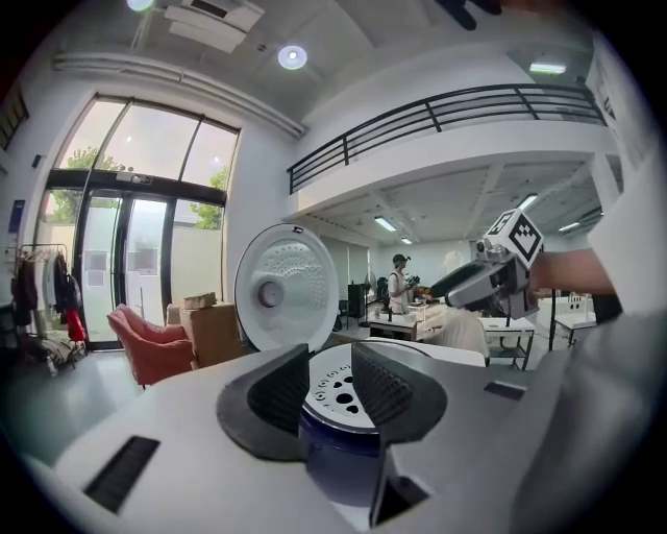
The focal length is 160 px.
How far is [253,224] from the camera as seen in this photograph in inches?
110.72

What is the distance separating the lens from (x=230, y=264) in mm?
2475

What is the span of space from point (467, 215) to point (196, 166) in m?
6.21

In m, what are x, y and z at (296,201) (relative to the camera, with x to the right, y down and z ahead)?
(-0.634, -1.306, 2.974)

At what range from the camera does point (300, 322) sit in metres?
0.31

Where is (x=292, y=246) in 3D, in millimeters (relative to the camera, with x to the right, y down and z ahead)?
(-74, -42, 316)

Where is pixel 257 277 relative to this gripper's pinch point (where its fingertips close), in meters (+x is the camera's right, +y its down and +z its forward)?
(-0.122, -0.036, 0.133)

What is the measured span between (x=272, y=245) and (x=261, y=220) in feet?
10.02

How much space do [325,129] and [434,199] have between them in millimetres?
2798

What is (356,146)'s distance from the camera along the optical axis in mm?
2287

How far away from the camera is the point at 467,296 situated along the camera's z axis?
0.18 m

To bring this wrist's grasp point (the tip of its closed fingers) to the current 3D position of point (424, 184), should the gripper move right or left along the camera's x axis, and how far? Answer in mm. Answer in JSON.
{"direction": "right", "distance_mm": 1658}

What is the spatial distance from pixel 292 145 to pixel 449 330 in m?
4.87

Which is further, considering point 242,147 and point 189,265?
point 242,147

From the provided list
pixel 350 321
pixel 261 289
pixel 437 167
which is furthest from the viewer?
pixel 350 321

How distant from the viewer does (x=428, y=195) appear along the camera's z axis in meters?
2.64

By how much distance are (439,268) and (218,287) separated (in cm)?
703.3

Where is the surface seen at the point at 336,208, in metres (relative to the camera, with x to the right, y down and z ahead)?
(0.177, -1.342, 3.436)

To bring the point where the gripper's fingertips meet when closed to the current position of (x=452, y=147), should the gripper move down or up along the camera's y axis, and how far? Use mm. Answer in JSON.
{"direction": "up", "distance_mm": 1449}

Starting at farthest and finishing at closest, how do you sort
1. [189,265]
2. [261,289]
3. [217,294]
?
1. [217,294]
2. [189,265]
3. [261,289]

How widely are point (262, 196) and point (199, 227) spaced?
1355 mm

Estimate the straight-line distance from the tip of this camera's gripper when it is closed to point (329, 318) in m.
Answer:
0.28

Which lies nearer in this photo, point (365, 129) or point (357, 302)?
point (365, 129)

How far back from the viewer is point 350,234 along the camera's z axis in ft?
17.87

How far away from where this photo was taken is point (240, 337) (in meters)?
2.38

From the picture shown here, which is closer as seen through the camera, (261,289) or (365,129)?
(261,289)

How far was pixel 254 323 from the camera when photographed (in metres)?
0.22
